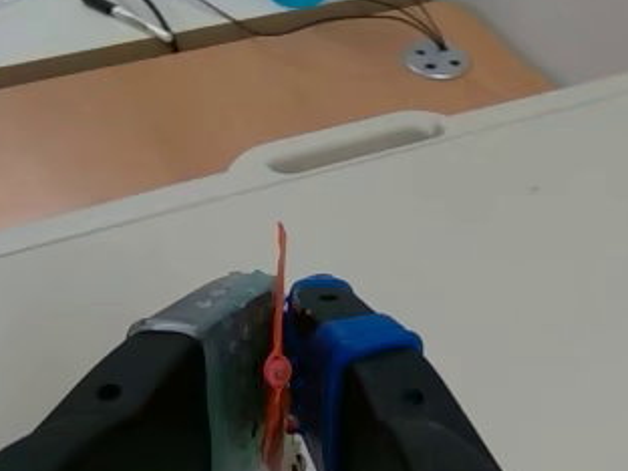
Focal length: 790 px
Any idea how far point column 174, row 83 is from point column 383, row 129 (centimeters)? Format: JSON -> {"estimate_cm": 45.1}
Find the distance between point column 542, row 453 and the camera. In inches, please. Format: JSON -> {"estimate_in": 11.9}
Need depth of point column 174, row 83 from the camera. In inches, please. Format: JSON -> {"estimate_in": 33.6}
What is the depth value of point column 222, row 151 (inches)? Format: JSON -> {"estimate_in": 30.5}
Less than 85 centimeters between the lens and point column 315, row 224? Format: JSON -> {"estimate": true}
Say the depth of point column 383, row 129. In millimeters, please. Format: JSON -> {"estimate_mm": 455}
